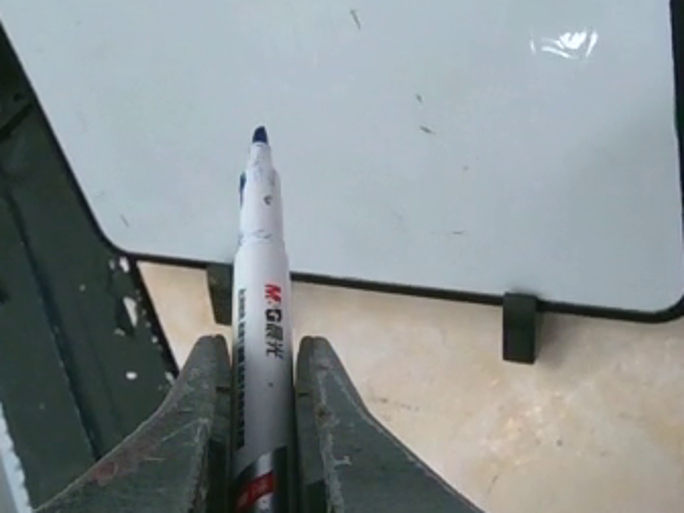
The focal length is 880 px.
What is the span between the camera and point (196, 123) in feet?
1.252

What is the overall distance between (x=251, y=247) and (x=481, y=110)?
171mm

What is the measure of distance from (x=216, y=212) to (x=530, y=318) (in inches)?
6.03

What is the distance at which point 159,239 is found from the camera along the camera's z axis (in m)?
0.441

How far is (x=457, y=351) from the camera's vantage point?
1.301ft

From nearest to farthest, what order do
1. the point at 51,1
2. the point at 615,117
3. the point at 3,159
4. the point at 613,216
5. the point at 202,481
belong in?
1. the point at 202,481
2. the point at 615,117
3. the point at 613,216
4. the point at 51,1
5. the point at 3,159

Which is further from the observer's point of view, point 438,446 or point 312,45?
point 438,446

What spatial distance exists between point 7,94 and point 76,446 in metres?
0.231

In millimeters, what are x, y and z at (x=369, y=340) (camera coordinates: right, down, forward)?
(12, 39, 417)

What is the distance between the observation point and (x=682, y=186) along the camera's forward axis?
0.950ft

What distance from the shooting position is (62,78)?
1.308 ft

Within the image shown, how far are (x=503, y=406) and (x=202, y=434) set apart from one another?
11.91 inches

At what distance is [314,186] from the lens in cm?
36.6

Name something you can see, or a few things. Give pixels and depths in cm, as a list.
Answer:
- white marker (259, 271): 15.2 cm
- board (351, 9): 31.0 cm

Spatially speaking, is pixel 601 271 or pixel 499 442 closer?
pixel 601 271

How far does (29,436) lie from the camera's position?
1.636 feet

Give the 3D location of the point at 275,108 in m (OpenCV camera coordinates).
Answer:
(-0.027, -0.059, 0.353)

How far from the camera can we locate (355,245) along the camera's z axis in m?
0.376
